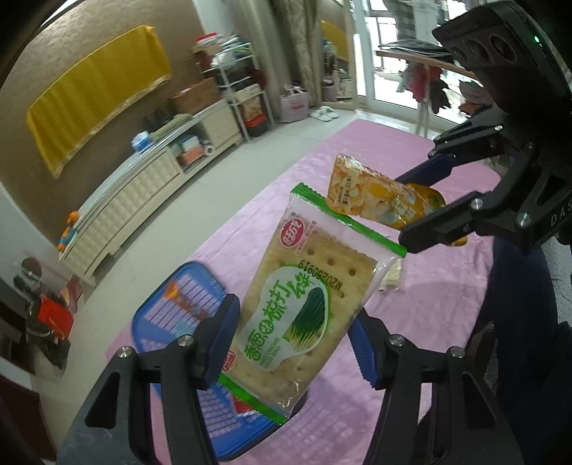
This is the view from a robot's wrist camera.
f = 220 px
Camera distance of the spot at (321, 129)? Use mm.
1537 millimeters
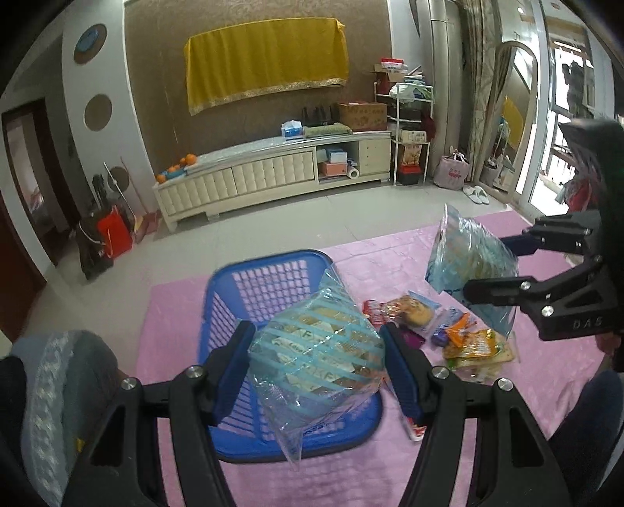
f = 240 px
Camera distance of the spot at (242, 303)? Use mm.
364 millimeters
